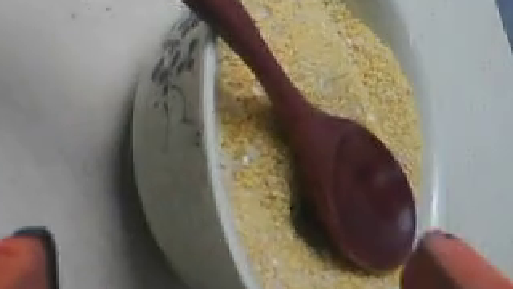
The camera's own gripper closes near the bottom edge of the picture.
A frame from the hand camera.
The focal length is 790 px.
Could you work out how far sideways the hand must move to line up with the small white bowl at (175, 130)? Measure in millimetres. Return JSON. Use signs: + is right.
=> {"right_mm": -15}
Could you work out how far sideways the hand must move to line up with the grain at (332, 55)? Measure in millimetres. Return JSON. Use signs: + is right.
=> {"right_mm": 29}
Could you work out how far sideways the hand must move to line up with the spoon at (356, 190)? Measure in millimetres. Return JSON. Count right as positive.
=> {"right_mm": 34}
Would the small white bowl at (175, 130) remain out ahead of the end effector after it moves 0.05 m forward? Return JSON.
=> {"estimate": true}
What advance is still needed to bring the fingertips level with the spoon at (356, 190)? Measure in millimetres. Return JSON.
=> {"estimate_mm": 100}
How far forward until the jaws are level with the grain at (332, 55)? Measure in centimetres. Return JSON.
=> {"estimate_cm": 12.9}
